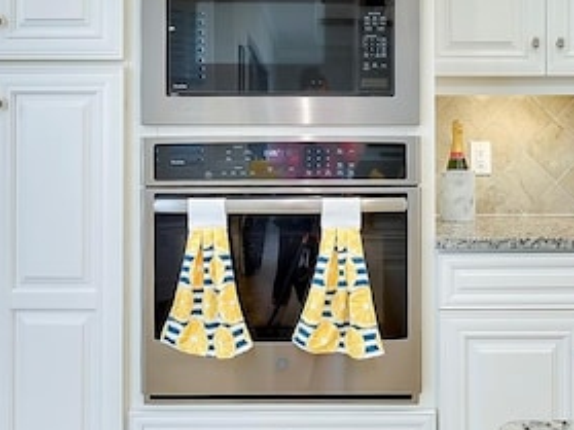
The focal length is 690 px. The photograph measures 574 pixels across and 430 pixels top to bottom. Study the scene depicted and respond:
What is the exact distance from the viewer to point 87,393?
1938mm

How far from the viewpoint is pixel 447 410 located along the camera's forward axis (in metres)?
1.91

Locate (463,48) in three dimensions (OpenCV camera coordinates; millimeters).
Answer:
(554, -523, 2105)

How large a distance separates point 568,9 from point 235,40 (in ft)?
3.45

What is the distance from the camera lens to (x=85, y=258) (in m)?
1.91

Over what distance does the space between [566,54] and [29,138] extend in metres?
1.61

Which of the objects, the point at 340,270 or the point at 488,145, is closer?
the point at 340,270

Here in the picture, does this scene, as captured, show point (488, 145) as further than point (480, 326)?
Yes

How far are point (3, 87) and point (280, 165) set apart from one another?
0.78m

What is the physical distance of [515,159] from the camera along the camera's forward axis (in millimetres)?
2464

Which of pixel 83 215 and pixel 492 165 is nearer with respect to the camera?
pixel 83 215

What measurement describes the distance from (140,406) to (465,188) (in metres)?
1.20

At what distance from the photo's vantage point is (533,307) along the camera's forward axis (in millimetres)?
1891

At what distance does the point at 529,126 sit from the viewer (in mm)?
2458

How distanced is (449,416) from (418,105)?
0.85 m

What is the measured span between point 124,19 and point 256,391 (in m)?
1.07

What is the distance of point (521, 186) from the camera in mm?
2476

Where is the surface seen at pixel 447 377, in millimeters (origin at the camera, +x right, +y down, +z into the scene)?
(439, 436, 1912)

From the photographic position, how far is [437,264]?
6.26 ft

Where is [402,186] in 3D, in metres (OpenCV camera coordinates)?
(0.31, -0.08, 1.87)

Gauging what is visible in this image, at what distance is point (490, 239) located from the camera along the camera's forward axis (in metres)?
1.87
